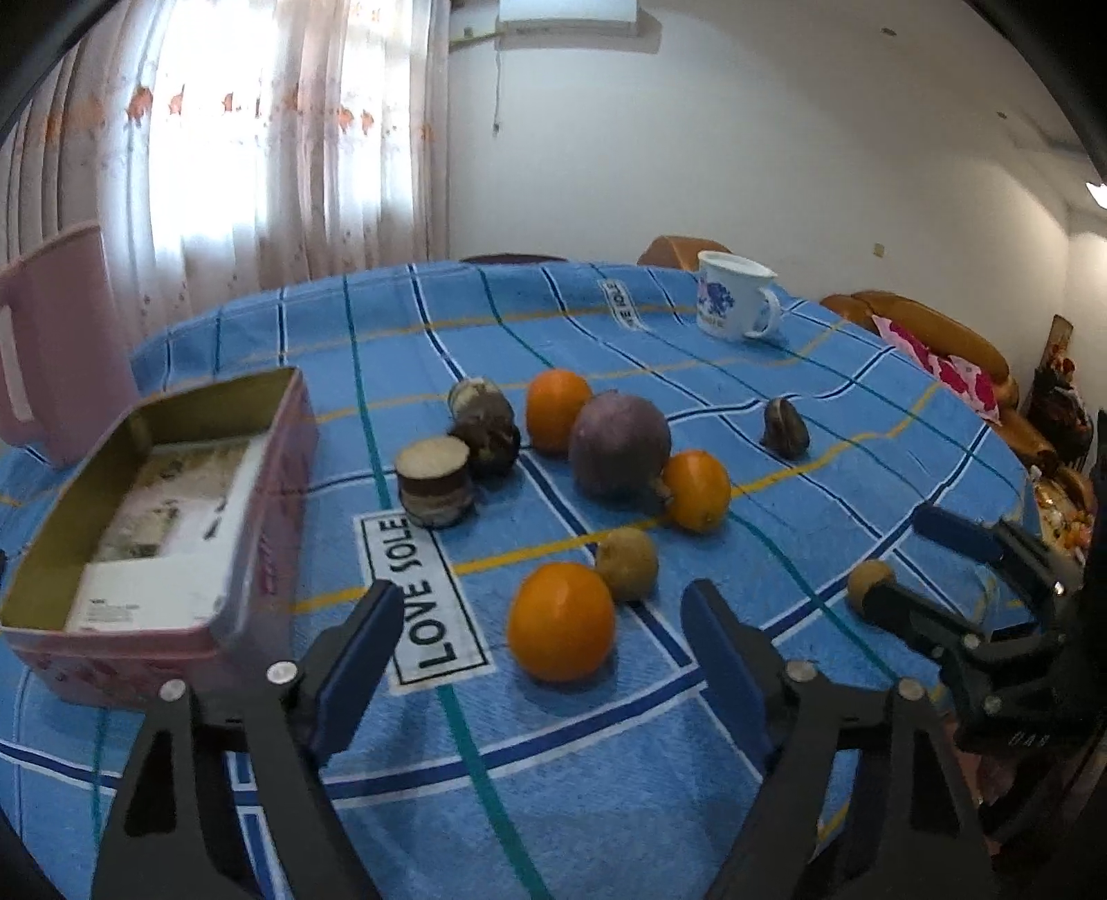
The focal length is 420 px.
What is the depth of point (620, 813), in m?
0.090
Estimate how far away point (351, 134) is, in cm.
118.8
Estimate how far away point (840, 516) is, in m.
0.197
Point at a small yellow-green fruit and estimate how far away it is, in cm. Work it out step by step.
Pixel: (624, 554)
Edge pixels: (609, 533), (648, 594)
Size in the image = √((648 − 609)² + (594 − 533)²) = 72 px
True size ≈ 2.8 cm
Depth = focal length × true size ÷ size in the image = 420 × 2.8 ÷ 72 = 16.3 cm
